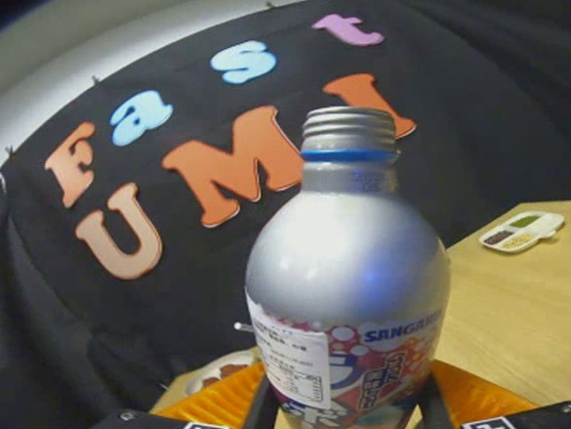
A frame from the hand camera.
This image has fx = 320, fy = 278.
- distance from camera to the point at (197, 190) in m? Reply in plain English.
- Its depth is about 0.716 metres.
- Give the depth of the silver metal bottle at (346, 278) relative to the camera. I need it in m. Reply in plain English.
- About 0.073 metres.
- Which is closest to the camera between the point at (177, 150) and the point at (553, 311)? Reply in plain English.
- The point at (553, 311).
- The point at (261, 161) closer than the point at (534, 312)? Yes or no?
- no
